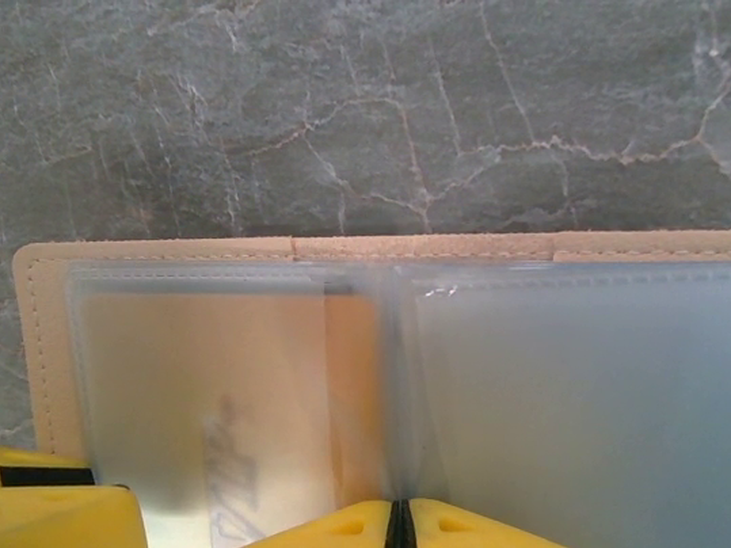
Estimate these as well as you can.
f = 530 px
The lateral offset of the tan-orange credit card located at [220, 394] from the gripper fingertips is 3.3 cm left.
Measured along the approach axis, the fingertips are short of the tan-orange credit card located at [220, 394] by 1.2 cm.
